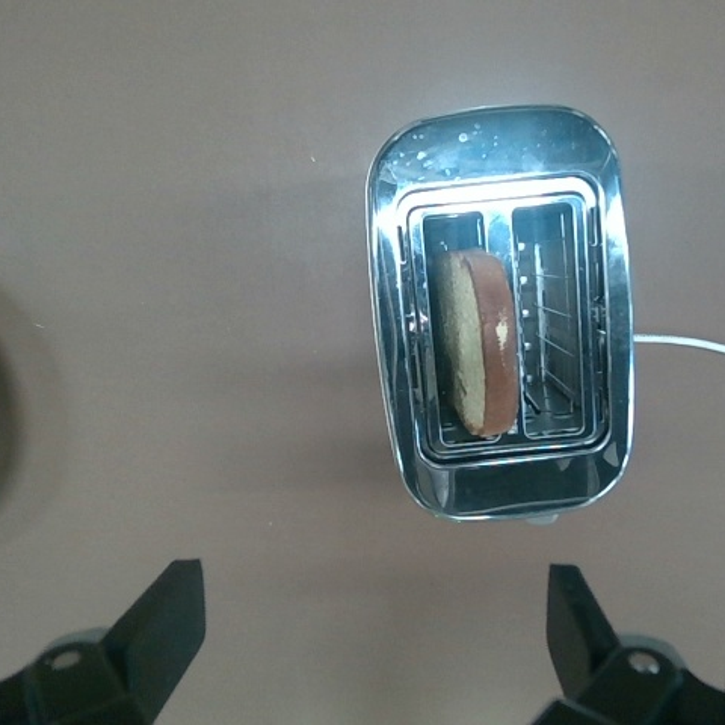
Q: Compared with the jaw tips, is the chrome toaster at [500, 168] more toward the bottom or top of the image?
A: The chrome toaster at [500, 168] is closer to the top edge than the jaw tips.
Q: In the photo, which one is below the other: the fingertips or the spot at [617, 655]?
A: The spot at [617, 655] appears below the fingertips in the photo.
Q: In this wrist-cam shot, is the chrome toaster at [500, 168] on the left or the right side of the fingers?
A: With respect to the fingers, the chrome toaster at [500, 168] is located on the right.
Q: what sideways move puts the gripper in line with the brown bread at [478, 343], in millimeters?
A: Lining my fingers up with the brown bread at [478, 343] takes a sideways move of 42 millimeters to the right.
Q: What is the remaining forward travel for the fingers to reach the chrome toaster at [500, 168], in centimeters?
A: The gripper's remaining advance to be level with the chrome toaster at [500, 168] is 18.8 centimeters.
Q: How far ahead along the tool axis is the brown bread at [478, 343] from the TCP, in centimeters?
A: Only counting the approach direction, the brown bread at [478, 343] is forward of the fingertip plane by 15.1 centimeters.
